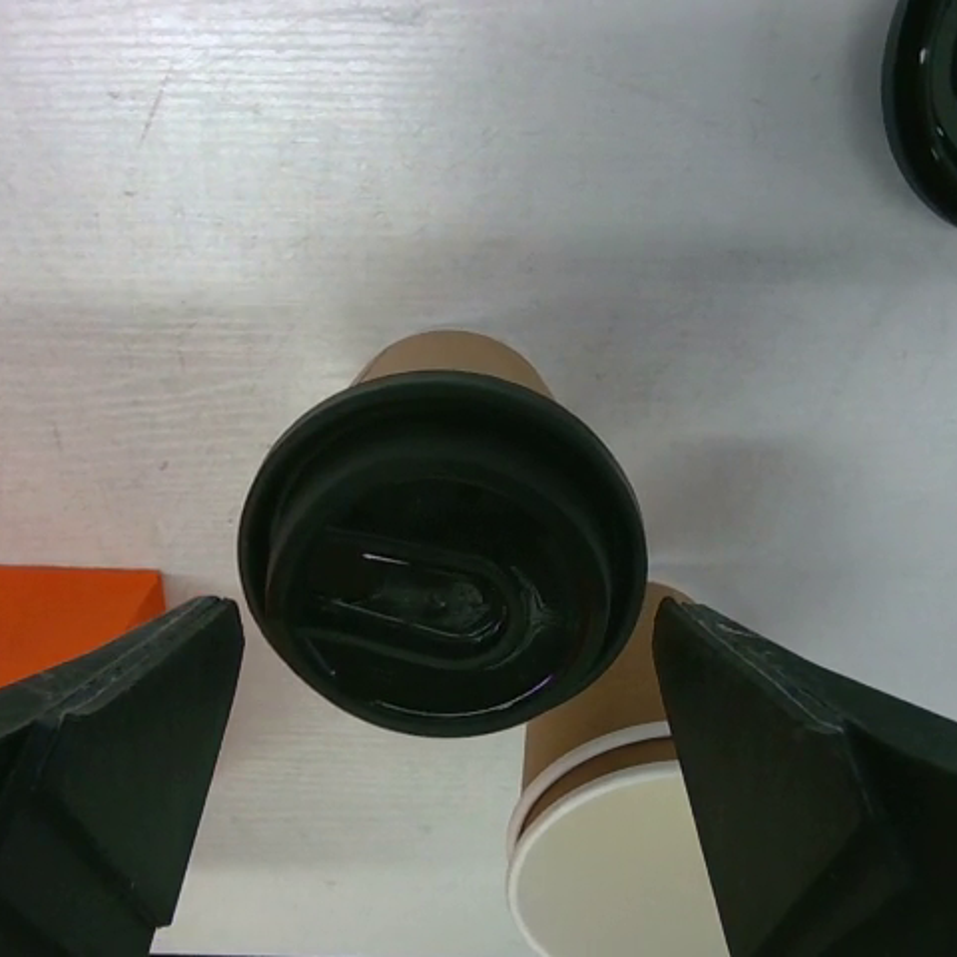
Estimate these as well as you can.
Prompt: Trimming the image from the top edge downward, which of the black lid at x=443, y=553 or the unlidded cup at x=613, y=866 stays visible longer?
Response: the unlidded cup

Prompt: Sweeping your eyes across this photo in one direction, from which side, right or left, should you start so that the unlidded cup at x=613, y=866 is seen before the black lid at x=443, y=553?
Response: right

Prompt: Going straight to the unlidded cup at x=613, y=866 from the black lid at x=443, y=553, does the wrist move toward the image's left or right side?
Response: right

